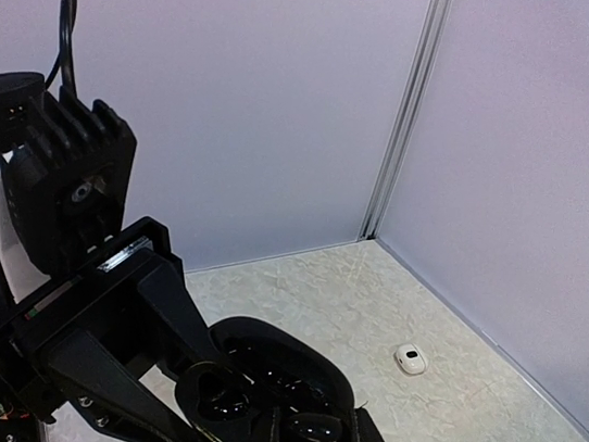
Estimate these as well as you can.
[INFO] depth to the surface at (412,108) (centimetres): 74
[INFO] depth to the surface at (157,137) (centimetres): 53
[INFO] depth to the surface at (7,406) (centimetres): 31
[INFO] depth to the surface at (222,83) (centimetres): 54
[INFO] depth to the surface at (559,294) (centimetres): 51
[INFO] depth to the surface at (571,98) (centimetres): 46
